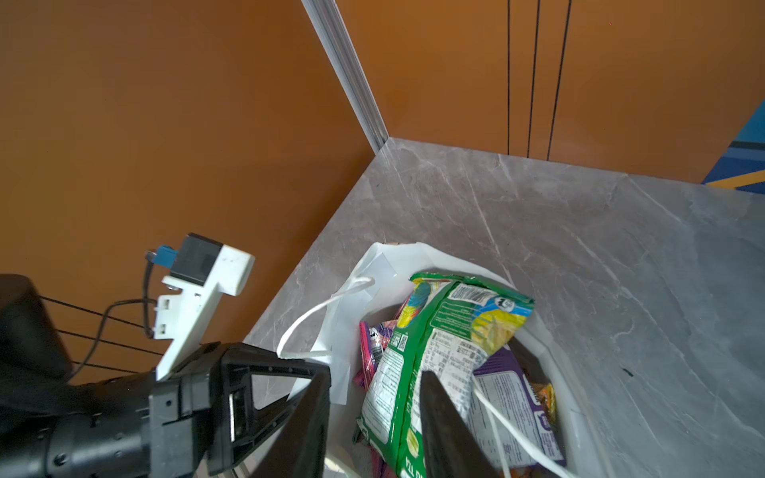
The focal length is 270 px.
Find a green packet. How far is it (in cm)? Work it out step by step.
Pixel: (460, 316)
Endpoints: (376, 449), (481, 278)
Span in the image = √((481 − 376)² + (449 − 278)²) = 201 px
Actual span ≈ 14.3 cm
Distance = focal length × actual span / span in the image = 270 × 14.3 / 201 = 19.2 cm
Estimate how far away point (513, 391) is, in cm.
19.5
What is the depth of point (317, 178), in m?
0.65
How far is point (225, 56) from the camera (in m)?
0.45
